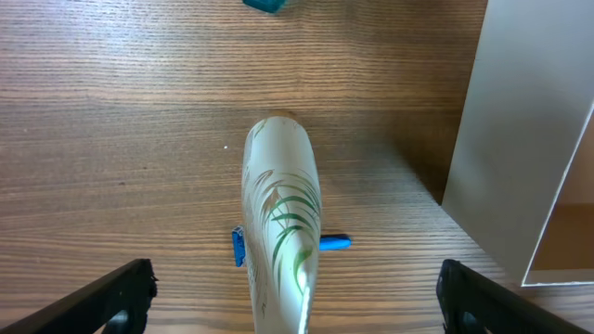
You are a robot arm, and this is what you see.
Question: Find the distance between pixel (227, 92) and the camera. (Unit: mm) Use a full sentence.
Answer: The camera is separated from pixel (227, 92) by 239 mm.

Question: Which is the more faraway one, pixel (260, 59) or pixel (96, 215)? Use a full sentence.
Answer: Between pixel (260, 59) and pixel (96, 215), the greater distance from the camera belongs to pixel (96, 215).

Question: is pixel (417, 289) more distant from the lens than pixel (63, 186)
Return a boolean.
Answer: True

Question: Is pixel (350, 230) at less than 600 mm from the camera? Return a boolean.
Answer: True

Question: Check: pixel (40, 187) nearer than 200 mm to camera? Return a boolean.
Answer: False

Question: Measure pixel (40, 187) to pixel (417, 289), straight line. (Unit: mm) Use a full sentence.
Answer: From pixel (40, 187) to pixel (417, 289) it is 388 mm.

